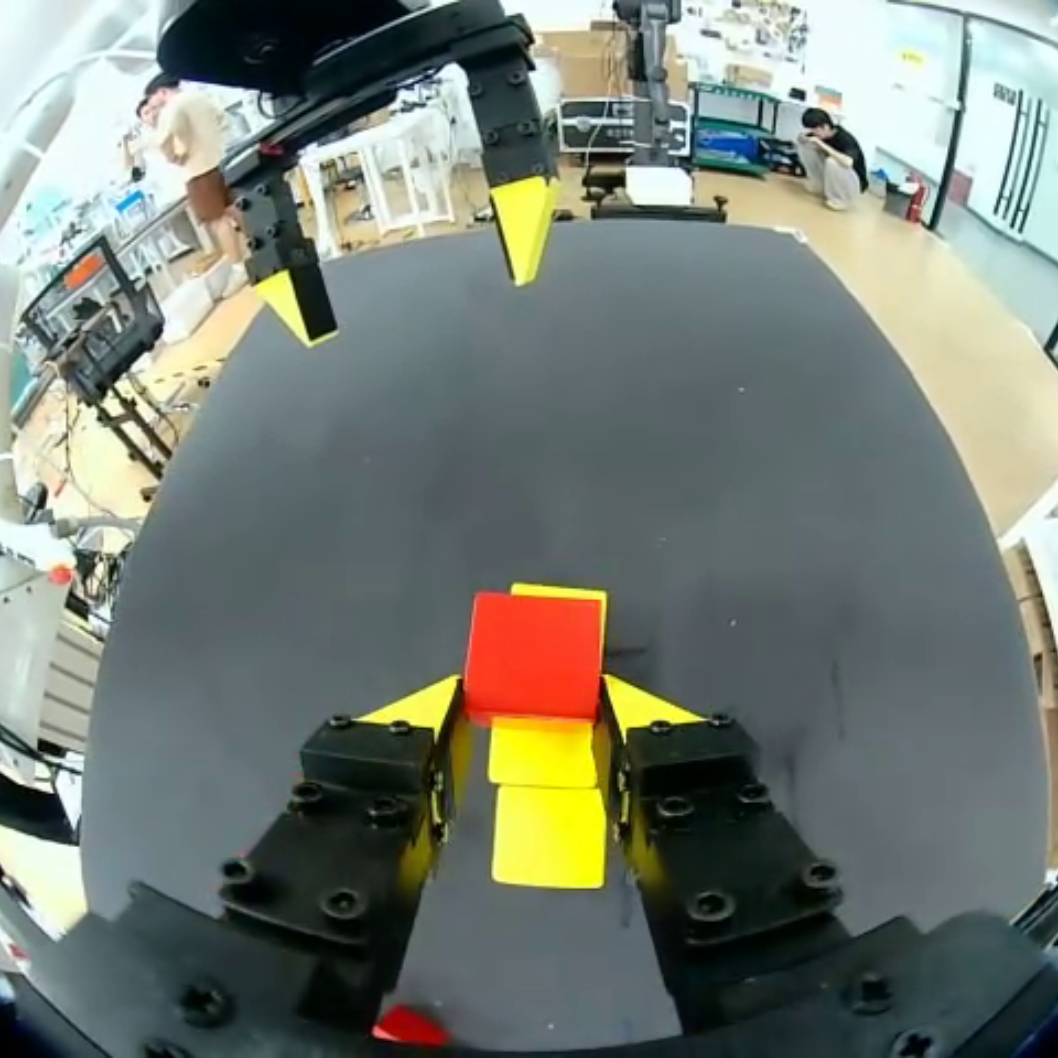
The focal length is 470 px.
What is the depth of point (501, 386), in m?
0.327
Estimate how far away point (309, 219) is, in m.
2.899
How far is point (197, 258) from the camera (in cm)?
233.7
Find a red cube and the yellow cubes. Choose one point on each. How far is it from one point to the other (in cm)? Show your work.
Red cube: pixel (536, 649), depth ≈ 10.5 cm
Yellow cubes: pixel (549, 834), depth ≈ 10.4 cm
Offset across the image ≈ 5.5 cm
Depth offset = 10.5 - 10.4 = 0.1 cm
Distance = √(offset across the image² + depth offset²) = √(5.5² + 0.1²) = 5.5 cm
